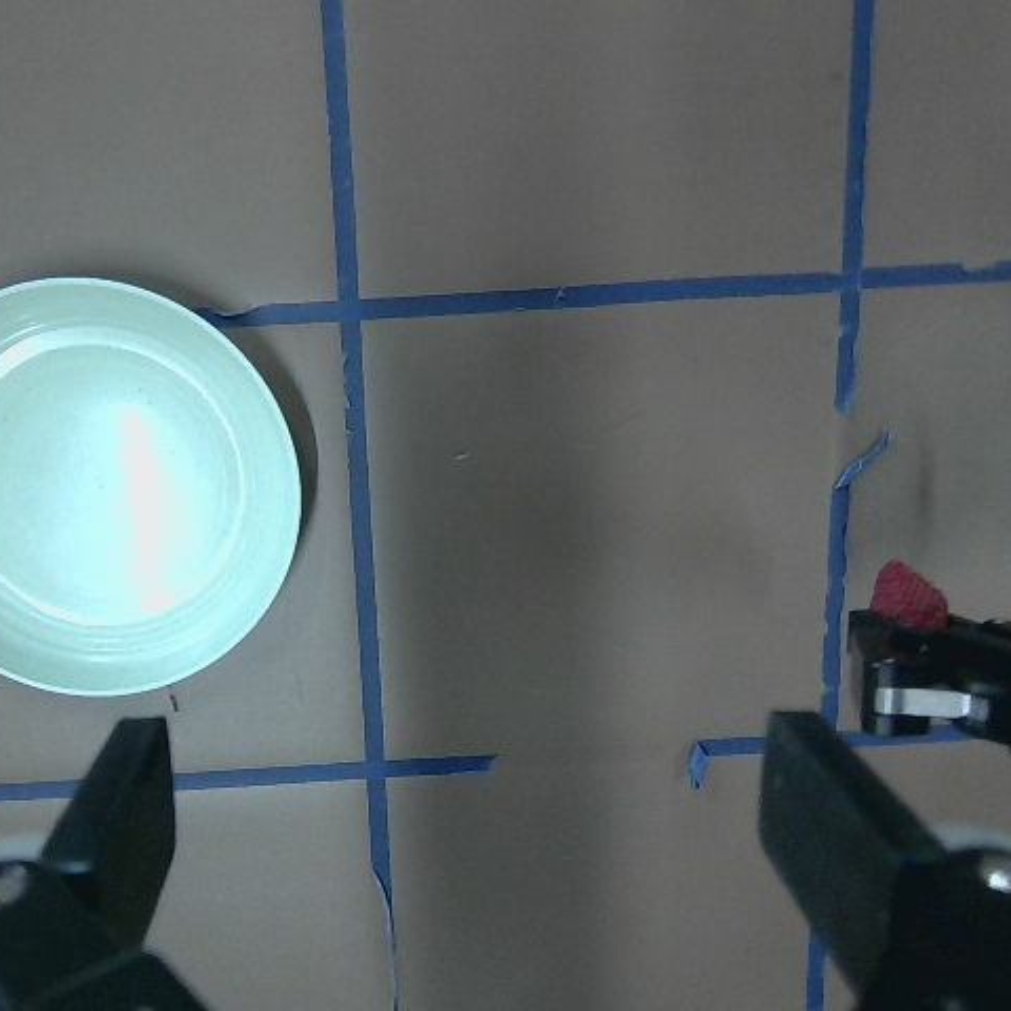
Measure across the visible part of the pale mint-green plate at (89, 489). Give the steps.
Physical size ≈ 19.9 cm
Opposite edges: (86, 279), (86, 694)
Size in pixels = 694 - 279 = 415 px
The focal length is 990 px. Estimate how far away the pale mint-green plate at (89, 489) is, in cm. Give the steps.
Depth = focal length · physical size / size in pixels = 990 · 19.9 / 415 = 47.5 cm
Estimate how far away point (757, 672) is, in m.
0.509
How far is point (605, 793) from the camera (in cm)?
52.2
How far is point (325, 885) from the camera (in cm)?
53.0
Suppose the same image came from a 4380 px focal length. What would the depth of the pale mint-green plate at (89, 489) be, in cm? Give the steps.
Depth = focal length · physical size / size in pixels = 4380 · 19.9 / 415 = 210.0 cm
